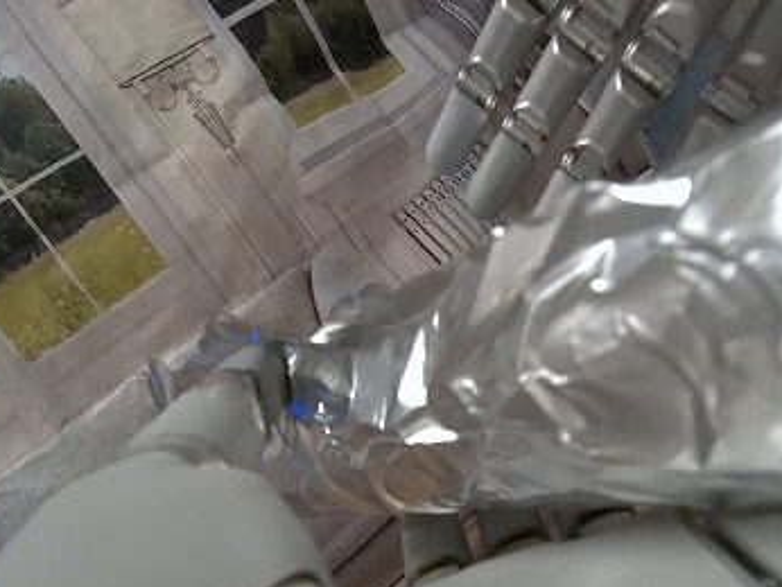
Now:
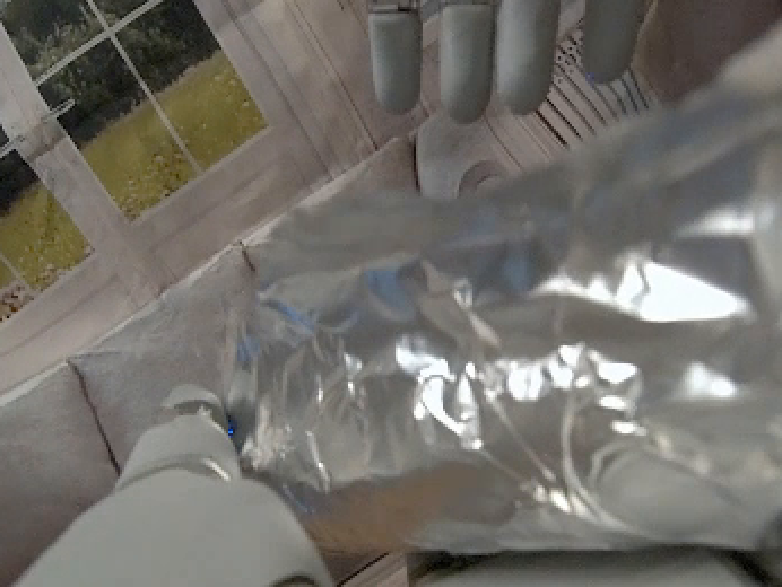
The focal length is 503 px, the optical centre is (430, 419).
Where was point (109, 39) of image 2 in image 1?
[9, 200]
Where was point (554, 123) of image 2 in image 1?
[431, 247]
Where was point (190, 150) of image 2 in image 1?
[91, 292]
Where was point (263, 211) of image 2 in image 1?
[167, 341]
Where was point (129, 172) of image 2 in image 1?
[29, 317]
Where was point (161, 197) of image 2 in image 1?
[63, 337]
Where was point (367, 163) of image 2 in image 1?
[265, 292]
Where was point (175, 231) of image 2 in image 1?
[77, 367]
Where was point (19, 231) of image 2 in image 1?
out of view
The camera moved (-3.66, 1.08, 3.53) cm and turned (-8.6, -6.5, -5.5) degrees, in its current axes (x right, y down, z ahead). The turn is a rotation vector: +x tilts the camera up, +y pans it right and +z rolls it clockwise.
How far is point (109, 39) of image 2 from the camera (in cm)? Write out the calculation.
In image 1: (9, 200)
Lens distortion: small, but non-square pixels can throw off triangulation
Depth by eye ≈ 44.0 cm
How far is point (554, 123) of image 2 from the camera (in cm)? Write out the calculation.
In image 1: (431, 247)
Lens distortion: small, but non-square pixels can throw off triangulation
Depth by eye ≈ 49.4 cm
